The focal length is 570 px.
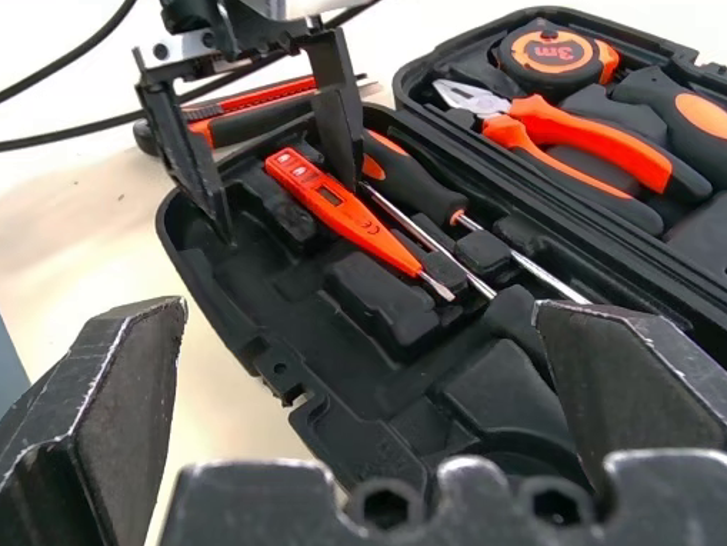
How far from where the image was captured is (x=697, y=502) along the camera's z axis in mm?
48

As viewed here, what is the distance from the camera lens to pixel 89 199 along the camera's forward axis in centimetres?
32.0

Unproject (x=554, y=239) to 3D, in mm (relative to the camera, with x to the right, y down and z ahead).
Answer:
(80, -14, 245)

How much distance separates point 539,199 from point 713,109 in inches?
4.14

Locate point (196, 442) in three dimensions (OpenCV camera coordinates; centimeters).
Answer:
(-6.6, 6.7, 21.6)

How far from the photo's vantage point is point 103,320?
7.5 cm

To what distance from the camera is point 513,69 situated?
12.86 inches

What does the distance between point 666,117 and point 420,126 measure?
0.118 m

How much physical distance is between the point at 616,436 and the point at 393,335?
5.68 inches

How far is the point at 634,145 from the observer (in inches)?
10.74

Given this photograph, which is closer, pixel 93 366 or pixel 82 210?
pixel 93 366

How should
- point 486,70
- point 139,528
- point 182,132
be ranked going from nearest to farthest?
point 139,528 → point 182,132 → point 486,70

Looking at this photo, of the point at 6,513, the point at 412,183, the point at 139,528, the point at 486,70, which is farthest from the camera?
the point at 486,70

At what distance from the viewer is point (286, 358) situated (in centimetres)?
20.6

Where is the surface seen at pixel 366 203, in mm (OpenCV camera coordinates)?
(1, -33, 278)

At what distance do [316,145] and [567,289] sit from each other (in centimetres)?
15.2

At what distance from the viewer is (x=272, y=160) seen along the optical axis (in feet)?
0.933

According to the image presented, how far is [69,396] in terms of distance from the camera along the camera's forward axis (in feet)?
0.197

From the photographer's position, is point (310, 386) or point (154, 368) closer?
point (154, 368)

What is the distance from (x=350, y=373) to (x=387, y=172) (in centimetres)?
10.7

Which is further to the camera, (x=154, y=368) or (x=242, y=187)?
(x=242, y=187)

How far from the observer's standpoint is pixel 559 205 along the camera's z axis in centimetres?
25.2

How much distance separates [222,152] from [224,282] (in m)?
0.117
